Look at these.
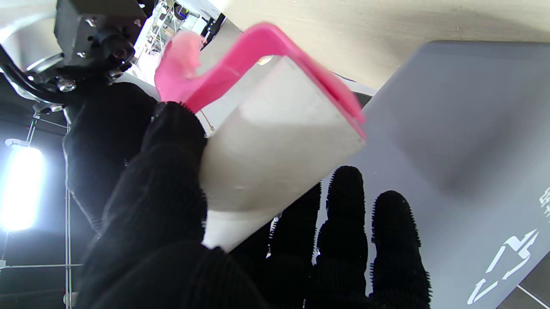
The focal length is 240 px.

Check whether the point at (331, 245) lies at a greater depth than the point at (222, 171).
yes
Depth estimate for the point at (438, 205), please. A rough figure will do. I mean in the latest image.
17 centimetres
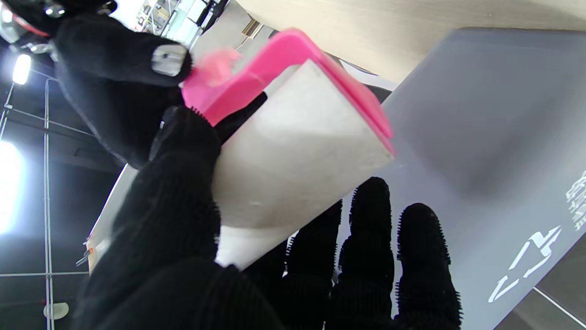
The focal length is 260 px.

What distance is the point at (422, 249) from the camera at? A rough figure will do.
11 centimetres
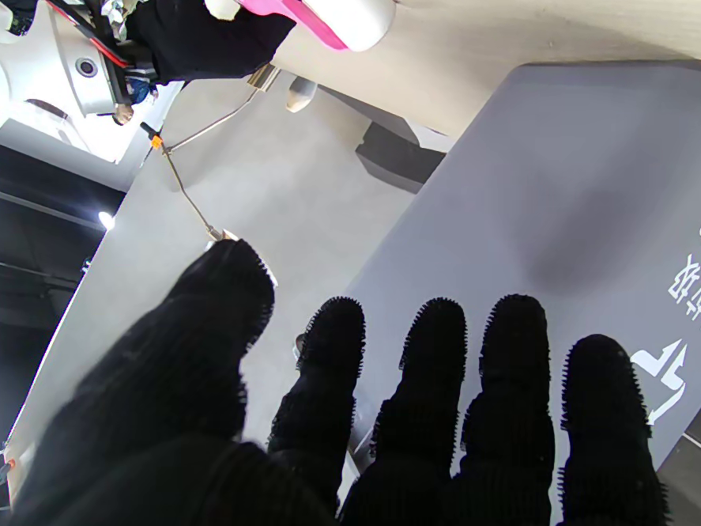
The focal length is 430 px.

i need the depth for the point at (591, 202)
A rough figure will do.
20 centimetres
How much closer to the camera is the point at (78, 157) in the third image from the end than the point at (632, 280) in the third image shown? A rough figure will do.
4 centimetres
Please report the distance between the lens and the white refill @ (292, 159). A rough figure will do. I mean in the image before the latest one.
9 centimetres
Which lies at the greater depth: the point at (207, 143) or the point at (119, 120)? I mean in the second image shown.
the point at (119, 120)
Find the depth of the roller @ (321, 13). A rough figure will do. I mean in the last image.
28 centimetres
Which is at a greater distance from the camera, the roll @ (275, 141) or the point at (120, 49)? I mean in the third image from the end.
the point at (120, 49)
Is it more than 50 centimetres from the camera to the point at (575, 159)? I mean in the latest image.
no
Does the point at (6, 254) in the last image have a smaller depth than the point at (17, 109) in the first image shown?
no
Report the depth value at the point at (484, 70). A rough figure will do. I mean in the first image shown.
18 centimetres
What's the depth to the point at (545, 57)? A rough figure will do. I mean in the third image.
26 centimetres
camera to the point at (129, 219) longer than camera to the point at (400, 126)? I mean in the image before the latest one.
no
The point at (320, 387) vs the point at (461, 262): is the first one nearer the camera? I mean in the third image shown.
yes
